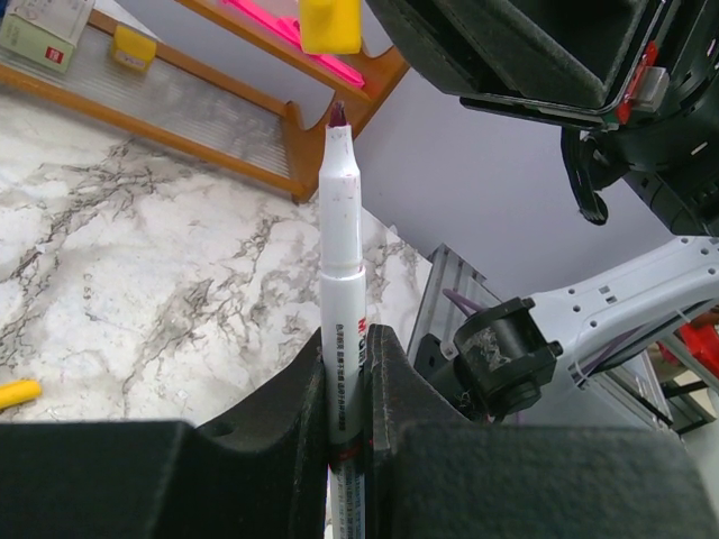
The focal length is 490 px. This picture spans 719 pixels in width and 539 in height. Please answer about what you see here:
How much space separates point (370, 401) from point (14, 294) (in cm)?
33.5

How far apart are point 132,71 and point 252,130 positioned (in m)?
0.15

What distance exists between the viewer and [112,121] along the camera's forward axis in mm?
468

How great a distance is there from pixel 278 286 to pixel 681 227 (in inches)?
13.64

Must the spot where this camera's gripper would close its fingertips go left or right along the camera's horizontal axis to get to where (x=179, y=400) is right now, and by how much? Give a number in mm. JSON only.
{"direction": "left", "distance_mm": 126}

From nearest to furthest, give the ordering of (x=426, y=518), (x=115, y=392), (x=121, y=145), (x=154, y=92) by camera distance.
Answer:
(x=426, y=518), (x=115, y=392), (x=121, y=145), (x=154, y=92)

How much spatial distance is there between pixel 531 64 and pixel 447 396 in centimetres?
39.4

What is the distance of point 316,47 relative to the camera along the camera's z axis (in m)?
0.09

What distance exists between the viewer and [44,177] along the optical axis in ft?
1.32

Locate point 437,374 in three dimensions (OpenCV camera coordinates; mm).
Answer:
(78, 104, 478)

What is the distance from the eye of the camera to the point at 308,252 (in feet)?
1.81

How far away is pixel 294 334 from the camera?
0.46 meters

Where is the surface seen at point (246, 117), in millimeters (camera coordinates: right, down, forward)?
(-147, -199, 643)

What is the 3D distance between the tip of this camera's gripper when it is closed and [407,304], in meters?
0.46

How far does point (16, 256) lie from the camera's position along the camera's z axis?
34.7 centimetres

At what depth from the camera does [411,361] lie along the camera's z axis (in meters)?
0.54

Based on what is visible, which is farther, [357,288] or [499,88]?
[499,88]

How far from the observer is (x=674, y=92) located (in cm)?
16.1

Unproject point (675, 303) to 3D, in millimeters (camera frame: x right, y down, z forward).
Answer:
(271, 29, 404)

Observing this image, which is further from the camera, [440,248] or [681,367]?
[681,367]

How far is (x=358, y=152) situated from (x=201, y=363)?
43.5 cm

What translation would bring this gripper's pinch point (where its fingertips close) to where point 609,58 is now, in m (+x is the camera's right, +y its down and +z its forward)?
(0.061, -0.070, -0.037)

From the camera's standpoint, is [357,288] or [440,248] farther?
[440,248]

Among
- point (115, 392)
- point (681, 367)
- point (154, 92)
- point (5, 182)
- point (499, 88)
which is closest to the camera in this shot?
point (499, 88)

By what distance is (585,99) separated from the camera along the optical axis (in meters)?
0.11

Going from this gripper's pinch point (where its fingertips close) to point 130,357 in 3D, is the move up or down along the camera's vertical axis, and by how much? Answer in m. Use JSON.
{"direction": "down", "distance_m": 0.042}
